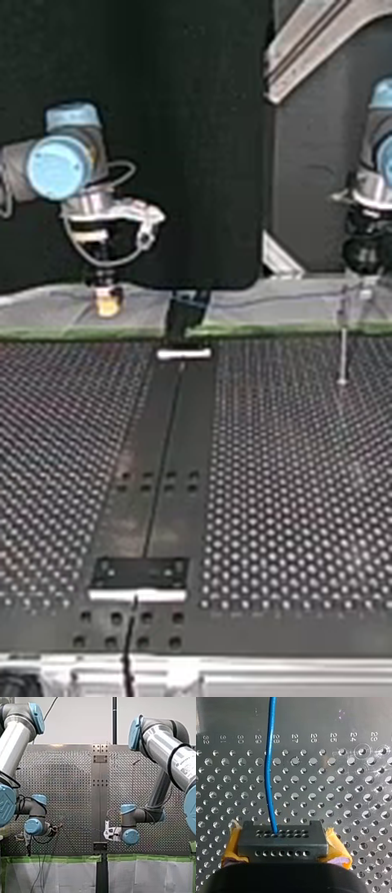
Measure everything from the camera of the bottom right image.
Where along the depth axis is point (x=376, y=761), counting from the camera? 26.5 centimetres
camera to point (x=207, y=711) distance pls 26.3 centimetres
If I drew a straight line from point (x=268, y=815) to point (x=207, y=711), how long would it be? 13.5 centimetres
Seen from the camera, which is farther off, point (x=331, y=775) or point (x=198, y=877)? Point (x=198, y=877)
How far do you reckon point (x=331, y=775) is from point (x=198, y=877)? 22.9 centimetres
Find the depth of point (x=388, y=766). 26.5 centimetres
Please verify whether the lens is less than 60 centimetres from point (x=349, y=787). Yes
